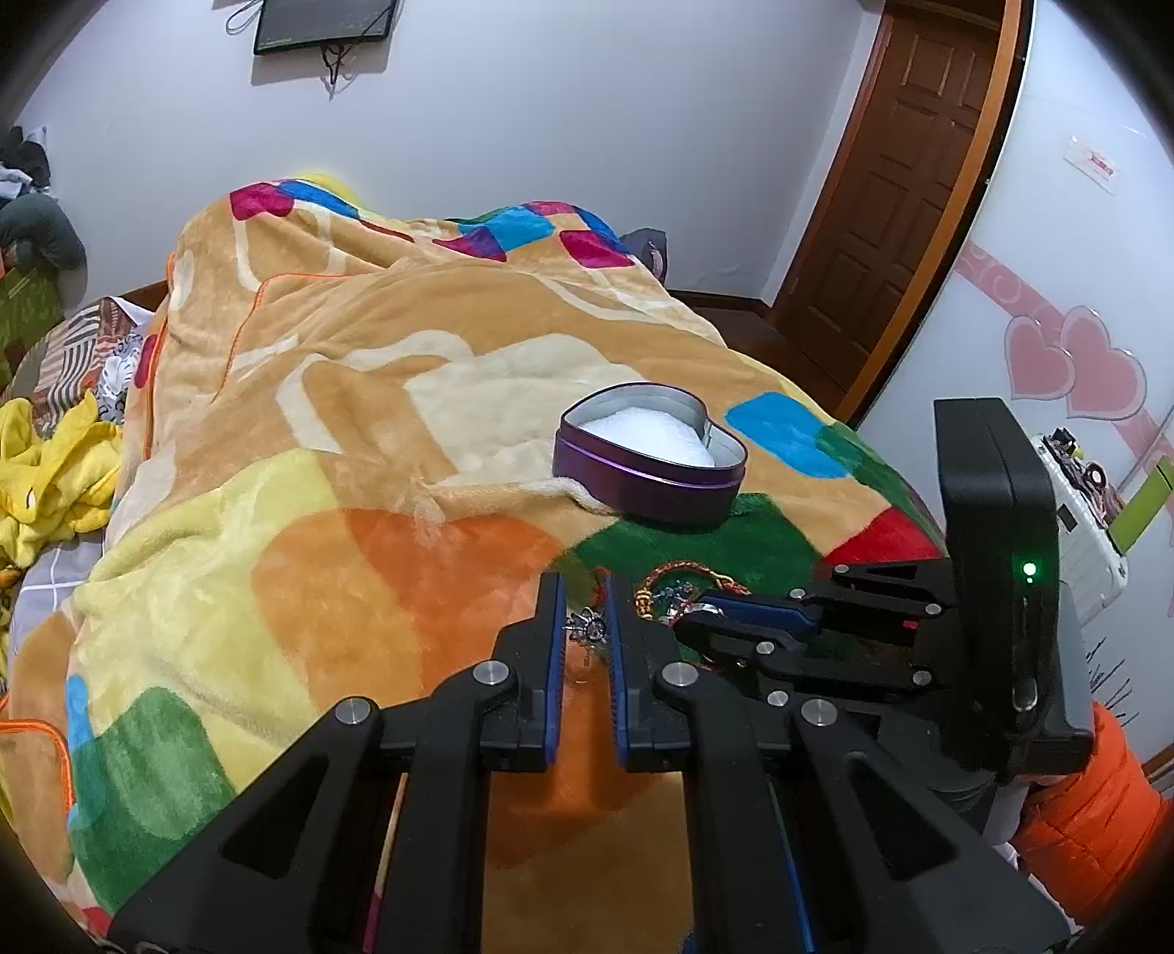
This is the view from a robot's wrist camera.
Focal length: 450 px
(1) What width must the gripper clear to close on the purple heart-shaped box?
(A) 0.06 m
(B) 0.09 m
Solution: (B)
(2) Which object, the purple heart-shaped box or the patchwork fleece blanket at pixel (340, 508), has more distance to the camera?
(A) the patchwork fleece blanket
(B) the purple heart-shaped box
Solution: (B)
